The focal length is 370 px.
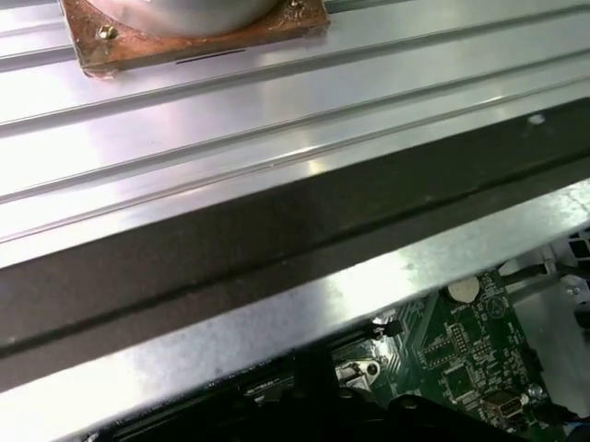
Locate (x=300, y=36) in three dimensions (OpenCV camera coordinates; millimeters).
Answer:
(5, -128, 246)

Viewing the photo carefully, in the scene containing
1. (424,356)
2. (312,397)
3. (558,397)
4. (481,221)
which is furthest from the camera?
(558,397)

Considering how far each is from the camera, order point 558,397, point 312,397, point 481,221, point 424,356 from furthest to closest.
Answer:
point 558,397, point 424,356, point 312,397, point 481,221

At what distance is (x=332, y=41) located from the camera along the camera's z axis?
0.822 ft

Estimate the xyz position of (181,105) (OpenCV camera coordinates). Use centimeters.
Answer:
(-6.8, -7.3, 22.3)

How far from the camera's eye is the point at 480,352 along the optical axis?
205mm

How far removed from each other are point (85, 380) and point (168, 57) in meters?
0.225

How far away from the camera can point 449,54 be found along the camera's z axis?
0.266 meters

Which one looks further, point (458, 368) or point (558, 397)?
point (558, 397)

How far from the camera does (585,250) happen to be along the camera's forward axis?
0.228 metres

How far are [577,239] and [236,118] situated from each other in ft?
0.756

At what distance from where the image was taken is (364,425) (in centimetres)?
9.3

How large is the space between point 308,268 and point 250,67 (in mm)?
222

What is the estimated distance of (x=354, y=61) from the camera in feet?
0.823

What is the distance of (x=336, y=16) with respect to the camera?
0.255 meters

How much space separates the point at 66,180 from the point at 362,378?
0.191 meters

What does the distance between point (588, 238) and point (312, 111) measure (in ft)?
0.625

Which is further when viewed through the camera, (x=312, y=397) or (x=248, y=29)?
(x=248, y=29)

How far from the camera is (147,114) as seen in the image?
21.7 centimetres

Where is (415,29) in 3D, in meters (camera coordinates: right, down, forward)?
(0.089, -0.143, 0.265)

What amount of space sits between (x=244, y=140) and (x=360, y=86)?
89mm

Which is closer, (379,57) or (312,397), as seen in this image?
(312,397)

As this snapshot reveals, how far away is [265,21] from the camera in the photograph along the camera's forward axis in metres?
0.234
